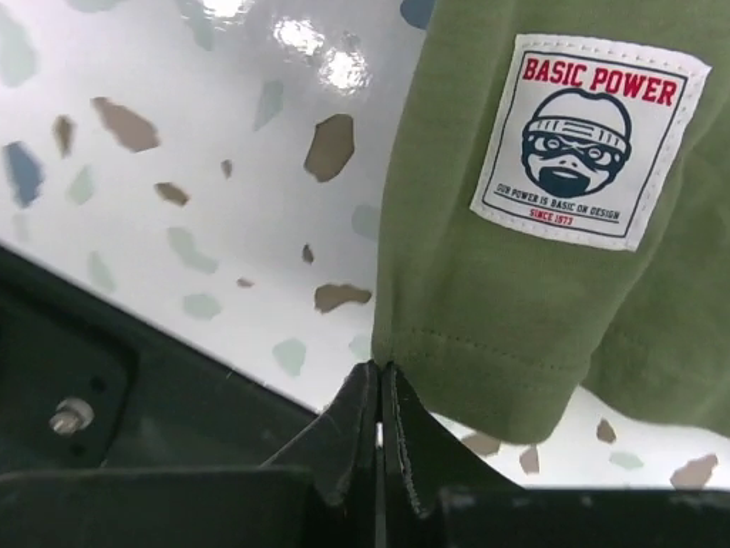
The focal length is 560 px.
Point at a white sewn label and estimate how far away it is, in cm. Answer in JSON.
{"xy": [594, 113], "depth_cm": 12.7}
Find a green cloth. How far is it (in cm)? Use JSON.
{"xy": [702, 326], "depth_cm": 15.8}
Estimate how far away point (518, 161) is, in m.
0.135
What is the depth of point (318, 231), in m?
0.169
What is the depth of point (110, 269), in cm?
19.0
